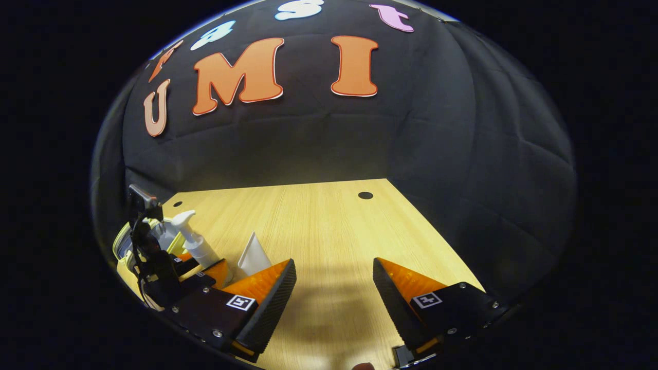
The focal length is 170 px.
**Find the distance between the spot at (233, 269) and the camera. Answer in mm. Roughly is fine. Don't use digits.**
Two hundred ninety-five millimetres.

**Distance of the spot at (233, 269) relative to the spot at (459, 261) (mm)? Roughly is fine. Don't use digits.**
Five hundred twenty-seven millimetres.

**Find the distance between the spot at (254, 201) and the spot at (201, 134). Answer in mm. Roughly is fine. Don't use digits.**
Three hundred eighty-eight millimetres.

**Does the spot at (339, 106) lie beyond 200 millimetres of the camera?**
Yes.

